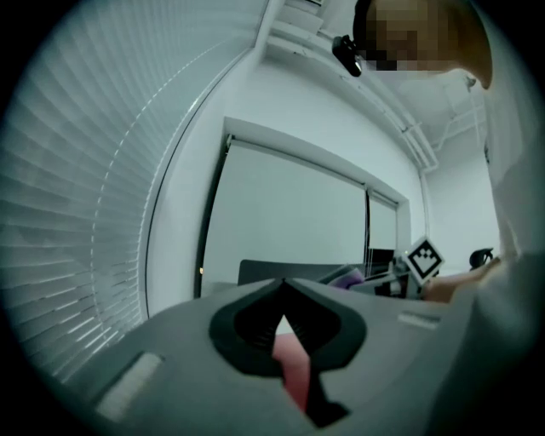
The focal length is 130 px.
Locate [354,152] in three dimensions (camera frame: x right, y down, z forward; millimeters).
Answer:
(723, -595, 1033)

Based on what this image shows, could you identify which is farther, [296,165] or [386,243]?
[386,243]

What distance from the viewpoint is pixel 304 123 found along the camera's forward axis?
0.865 metres

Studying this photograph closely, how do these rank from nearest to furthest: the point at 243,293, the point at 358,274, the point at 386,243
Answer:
the point at 243,293, the point at 358,274, the point at 386,243

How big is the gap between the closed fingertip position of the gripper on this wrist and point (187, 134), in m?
0.476

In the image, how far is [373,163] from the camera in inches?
44.42

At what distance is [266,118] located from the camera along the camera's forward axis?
751 millimetres

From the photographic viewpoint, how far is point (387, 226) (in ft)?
4.523

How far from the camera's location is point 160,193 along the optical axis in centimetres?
26.5

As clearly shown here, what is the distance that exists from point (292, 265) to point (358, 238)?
0.854 meters

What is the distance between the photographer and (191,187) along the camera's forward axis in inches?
17.48

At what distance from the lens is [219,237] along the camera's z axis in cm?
66.6

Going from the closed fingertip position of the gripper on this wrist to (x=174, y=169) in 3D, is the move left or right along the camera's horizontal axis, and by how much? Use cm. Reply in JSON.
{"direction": "left", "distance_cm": 31.0}

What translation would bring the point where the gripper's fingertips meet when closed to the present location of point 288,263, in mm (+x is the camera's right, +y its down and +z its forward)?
(41, 175, 469)

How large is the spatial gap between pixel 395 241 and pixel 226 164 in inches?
87.42

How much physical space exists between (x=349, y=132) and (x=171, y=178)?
1.477 meters

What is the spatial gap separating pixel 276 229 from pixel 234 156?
0.547 metres

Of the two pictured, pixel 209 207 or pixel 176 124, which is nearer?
pixel 176 124

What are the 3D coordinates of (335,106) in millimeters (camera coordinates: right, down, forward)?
(640, -1204, 1088)

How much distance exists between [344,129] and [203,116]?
1251mm

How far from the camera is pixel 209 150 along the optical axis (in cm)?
54.9

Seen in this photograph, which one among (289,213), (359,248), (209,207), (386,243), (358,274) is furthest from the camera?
(386,243)

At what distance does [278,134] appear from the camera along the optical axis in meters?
0.803

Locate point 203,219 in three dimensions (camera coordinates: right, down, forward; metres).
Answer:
(-0.412, 0.024, 0.658)

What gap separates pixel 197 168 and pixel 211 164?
0.593 feet

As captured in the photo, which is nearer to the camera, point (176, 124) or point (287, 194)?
point (176, 124)

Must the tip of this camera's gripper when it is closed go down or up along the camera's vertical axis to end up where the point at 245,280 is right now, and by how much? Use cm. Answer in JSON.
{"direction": "down", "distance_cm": 22.6}
